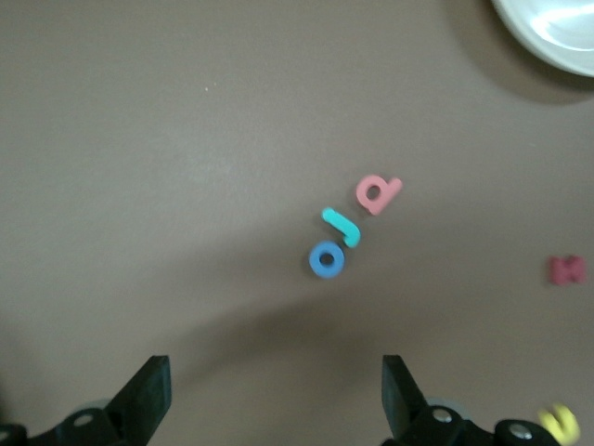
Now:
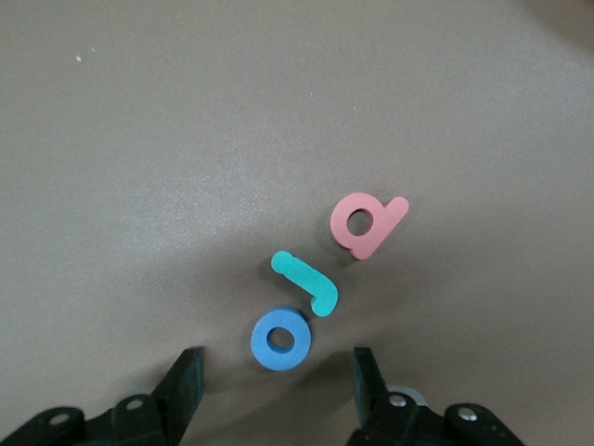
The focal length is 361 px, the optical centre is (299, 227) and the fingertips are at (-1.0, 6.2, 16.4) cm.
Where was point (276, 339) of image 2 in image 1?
[323, 260]
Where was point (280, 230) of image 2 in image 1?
[325, 195]
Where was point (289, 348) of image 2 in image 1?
[331, 265]
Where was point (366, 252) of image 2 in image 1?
[377, 210]
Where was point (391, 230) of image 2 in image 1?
[392, 198]
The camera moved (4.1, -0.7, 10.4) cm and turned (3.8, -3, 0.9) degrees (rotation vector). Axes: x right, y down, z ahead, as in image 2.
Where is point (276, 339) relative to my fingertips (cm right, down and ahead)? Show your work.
Same point in image 1: (323, 260)
Lens distortion: small
With the camera's turn undone = (323, 260) rotated by (-3.8, 3, -0.9) degrees = (343, 284)
Parallax in x = 343 - 276 = 67 px
Pixels from centre = 343 - 299 = 44 px
Depth = (focal length * move right - pixels from centre * move ahead) / parallax = (361 * 4.1 - 44 * 10.4) / 67 = (1480.1 - 457.6) / 67 = 1022.5 / 67 = 15.3 cm
Right of the camera = (x - centre x) * depth / focal length = (276 - 299) * 15.3 / 361 = -1.0 cm
Down from the camera = (y - centre y) * depth / focal length = (339 - 227) * 15.3 / 361 = 4.7 cm
From the fingertips = (right, down, depth) - fingertips = (-1.0, 4.7, 15.3) - (-1.0, 6.2, 16.4) = (0.0, -1.5, -1.1) cm
Would the fingertips close on that exact spot? maybe
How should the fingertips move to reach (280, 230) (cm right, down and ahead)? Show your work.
Same point in image 1: (325, 195)
Lens distortion: small
With the camera's turn undone = (325, 195) rotated by (-3.8, 3, -0.9) degrees = (344, 218)
Parallax in x = 344 - 280 = 64 px
Pixels from centre = 344 - 299 = 45 px
Depth = (focal length * move right - pixels from centre * move ahead) / parallax = (361 * 4.1 - 45 * 10.4) / 64 = (1480.1 - 468) / 64 = 1012.1 / 64 = 15.8 cm
Right of the camera = (x - centre x) * depth / focal length = (280 - 299) * 15.8 / 361 = -0.8 cm
Down from the camera = (y - centre y) * depth / focal length = (230 - 227) * 15.8 / 361 = 0.1 cm
From the fingertips = (right, down, depth) - fingertips = (-0.8, 0.1, 15.8) - (-1.0, 6.2, 16.4) = (0.2, -6.1, -0.6) cm
Would the fingertips close on that exact spot? no
